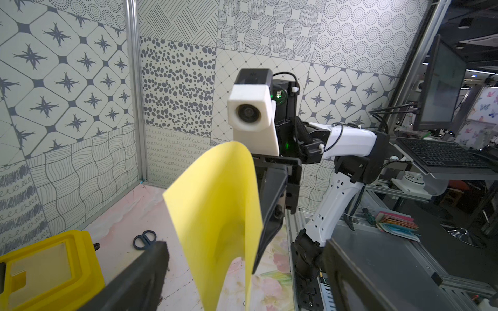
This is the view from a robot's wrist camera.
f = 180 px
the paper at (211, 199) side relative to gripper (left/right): left
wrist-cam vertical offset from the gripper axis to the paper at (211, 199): up: 13 millimeters
